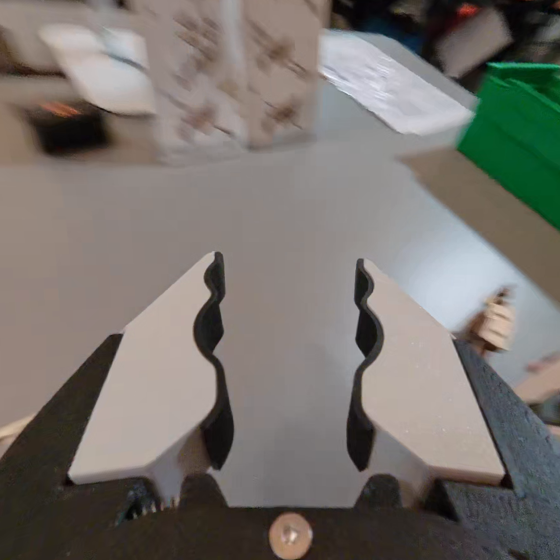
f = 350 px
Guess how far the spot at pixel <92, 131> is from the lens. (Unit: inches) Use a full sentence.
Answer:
The distance between the lens and the spot at pixel <92, 131> is 12.0 in.
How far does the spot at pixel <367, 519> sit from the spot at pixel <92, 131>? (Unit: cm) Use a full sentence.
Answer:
The actual distance between the spot at pixel <92, 131> and the spot at pixel <367, 519> is close to 34.2 cm.
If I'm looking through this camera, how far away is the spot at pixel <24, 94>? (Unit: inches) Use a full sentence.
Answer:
The spot at pixel <24, 94> lies at roughly 13.3 in from the camera.
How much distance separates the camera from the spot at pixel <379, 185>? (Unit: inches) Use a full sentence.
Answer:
From the viewpoint of this photo, the spot at pixel <379, 185> is 15.3 in away.
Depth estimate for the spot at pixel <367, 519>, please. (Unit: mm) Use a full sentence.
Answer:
The range from the camera to the spot at pixel <367, 519> is 50 mm.
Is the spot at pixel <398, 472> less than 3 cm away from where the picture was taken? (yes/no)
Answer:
no
